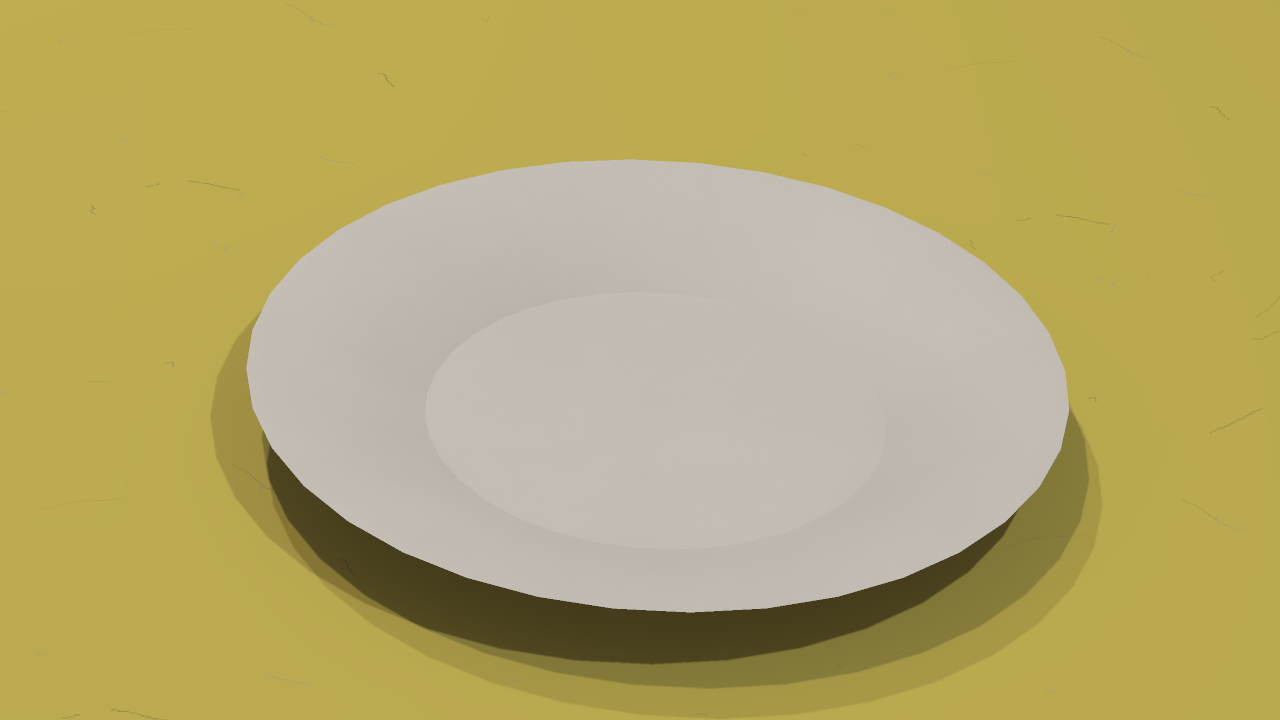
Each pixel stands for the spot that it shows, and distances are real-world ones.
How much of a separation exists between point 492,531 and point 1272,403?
0.184 metres

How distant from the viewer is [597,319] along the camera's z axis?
3.403 ft

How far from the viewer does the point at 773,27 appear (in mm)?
1160

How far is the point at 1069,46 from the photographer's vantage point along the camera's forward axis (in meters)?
1.159

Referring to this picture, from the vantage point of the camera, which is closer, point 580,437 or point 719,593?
point 719,593

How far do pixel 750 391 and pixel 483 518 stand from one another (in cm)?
8.0

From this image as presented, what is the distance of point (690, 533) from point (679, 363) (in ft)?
0.208

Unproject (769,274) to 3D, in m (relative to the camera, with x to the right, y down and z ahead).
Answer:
(0.029, -0.019, 1.049)

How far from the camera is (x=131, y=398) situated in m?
1.010

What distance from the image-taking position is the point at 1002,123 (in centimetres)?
112.6

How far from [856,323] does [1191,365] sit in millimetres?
74

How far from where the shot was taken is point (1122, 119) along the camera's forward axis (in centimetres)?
113.0

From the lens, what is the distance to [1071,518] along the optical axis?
0.989 meters

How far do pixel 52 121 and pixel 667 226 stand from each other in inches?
5.99

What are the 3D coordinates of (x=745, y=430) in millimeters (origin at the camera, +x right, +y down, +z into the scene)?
(22, 15, 1004)

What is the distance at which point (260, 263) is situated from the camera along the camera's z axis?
1.057 metres

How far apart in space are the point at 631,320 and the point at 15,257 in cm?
13.8

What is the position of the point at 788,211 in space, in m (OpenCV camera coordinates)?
(0.033, -0.033, 1.061)

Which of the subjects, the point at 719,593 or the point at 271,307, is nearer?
the point at 719,593

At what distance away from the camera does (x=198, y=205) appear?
1.077 metres
